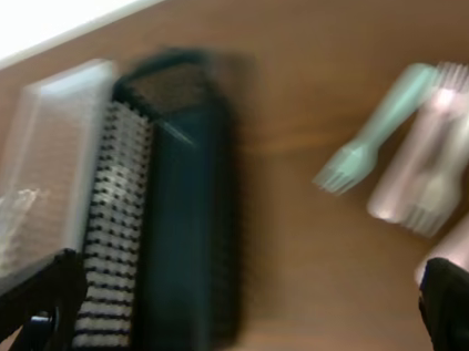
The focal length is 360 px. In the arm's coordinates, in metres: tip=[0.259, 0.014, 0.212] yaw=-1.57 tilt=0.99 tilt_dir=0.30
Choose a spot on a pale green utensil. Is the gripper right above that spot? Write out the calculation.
Pale green utensil: pixel (348, 167)
Spot straight below the gripper: (367, 323)
Gap right in the image ≈ 0.001 m
Gap up in the image ≈ 0.132 m
Image right, in the arm's axes = (cos(yaw), sin(yaw)) = (cos(-1.57), sin(-1.57)) = (0.001, -1.000)
Image up, in the arm's axes = (-sin(yaw), cos(yaw)) = (1.000, 0.001)
Move = gap right × image right + gap up × image up = 0.001 × (0.001, -1.000) + 0.132 × (1.000, 0.001) = (0.132, -0.001) m
Target = tip + move = (0.259, 0.014) + (0.132, -0.001) = (0.391, 0.013) m
Length of the move = √(0.132² + (-0.001)²) = 0.132 m
Lined up (within 0.02 m)? 0.132 ≥ 0.02, so no
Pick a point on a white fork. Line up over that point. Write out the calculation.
White fork: pixel (435, 194)
Spot straight below the gripper: (367, 323)
Gap right in the image ≈ 0.067 m
Gap up in the image ≈ 0.096 m
Image right, in the arm's axes = (cos(yaw), sin(yaw)) = (cos(-1.57), sin(-1.57)) = (0.001, -1.000)
Image up, in the arm's axes = (-sin(yaw), cos(yaw)) = (1.000, 0.001)
Move = gap right × image right + gap up × image up = 0.067 × (0.001, -1.000) + 0.096 × (1.000, 0.001) = (0.096, -0.067) m
Target = tip + move = (0.259, 0.014) + (0.096, -0.067) = (0.355, -0.053) m
Length of the move = √(0.096² + (-0.067)²) = 0.117 m
Lined up to begin with (within 0.02 m)? 0.117 ≥ 0.02, so no
